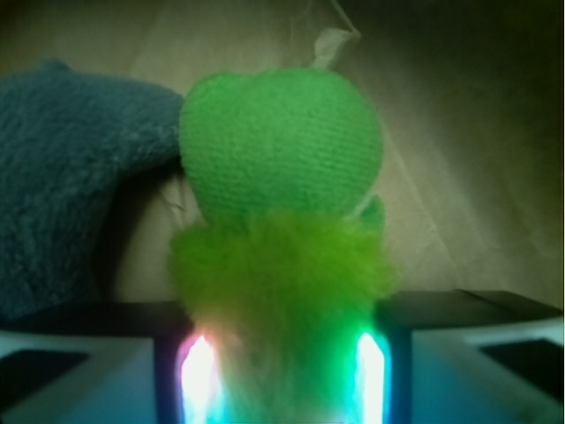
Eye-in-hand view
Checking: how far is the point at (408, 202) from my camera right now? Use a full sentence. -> The point at (408, 202) has a depth from the camera of 3.4 in.
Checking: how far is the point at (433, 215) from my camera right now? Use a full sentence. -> The point at (433, 215) has a depth from the camera of 3.4 in.
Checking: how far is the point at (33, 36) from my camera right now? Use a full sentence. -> The point at (33, 36) has a depth from the camera of 3.5 in.
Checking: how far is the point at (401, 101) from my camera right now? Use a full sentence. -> The point at (401, 101) has a depth from the camera of 3.5 in.
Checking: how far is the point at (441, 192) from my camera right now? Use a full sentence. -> The point at (441, 192) has a depth from the camera of 3.5 in.
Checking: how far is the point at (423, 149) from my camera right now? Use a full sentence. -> The point at (423, 149) has a depth from the camera of 3.5 in.
